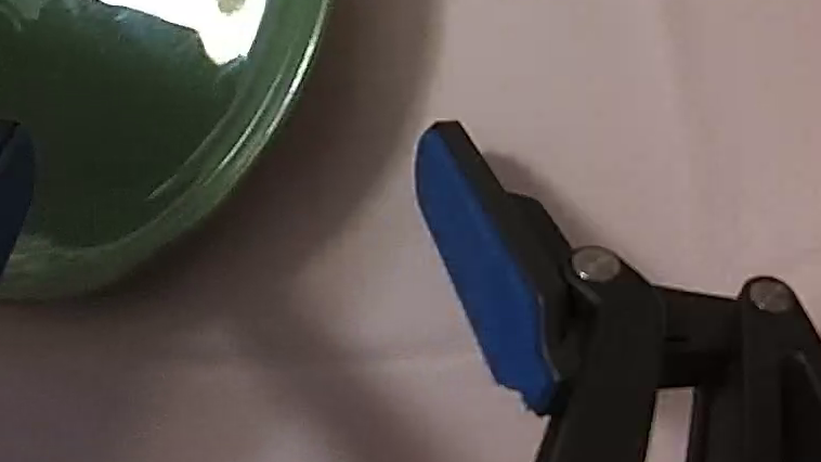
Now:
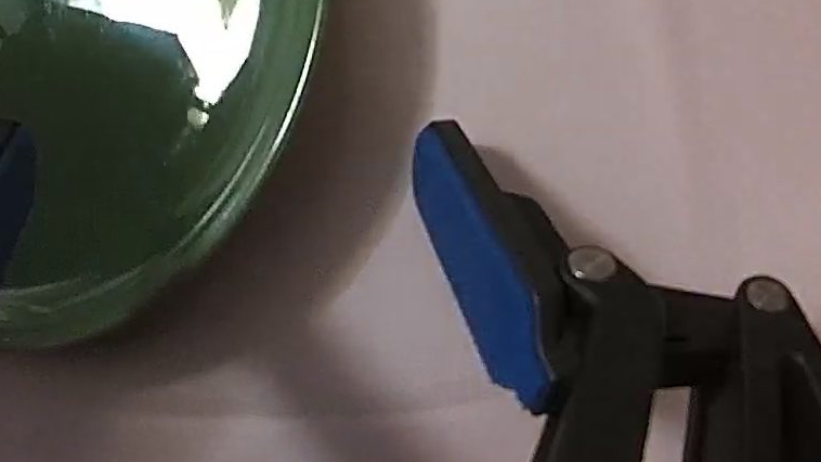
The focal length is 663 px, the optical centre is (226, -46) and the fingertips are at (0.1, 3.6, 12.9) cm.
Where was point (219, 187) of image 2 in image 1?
[223, 150]
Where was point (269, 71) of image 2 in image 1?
[279, 34]
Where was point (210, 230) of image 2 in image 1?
[213, 192]
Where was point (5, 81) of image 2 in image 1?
[21, 41]
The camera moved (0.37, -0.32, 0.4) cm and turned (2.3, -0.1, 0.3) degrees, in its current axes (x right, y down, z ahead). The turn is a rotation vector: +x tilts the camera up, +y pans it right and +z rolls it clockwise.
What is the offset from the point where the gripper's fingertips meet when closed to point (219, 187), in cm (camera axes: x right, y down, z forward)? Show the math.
Same point in image 1: (223, 150)
Lens distortion: too large to triangulate
Depth: about 13.4 cm
Right of the camera: about -0.2 cm
Down from the camera: about 4.9 cm
From the fingertips = (right, down, depth) - fingertips = (-0.2, 4.9, 13.4) - (0.1, 3.6, 12.9) = (-0.3, 1.3, 0.5) cm
Between the fingers? maybe
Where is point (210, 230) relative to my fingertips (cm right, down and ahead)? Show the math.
Same point in image 1: (213, 192)
Lens distortion: too large to triangulate
Depth: about 12.4 cm
Right of the camera: about -0.3 cm
Down from the camera: about 5.5 cm
From the fingertips = (right, down, depth) - fingertips = (-0.3, 5.5, 12.4) - (0.1, 3.6, 12.9) = (-0.4, 1.9, -0.5) cm
Between the fingers? maybe
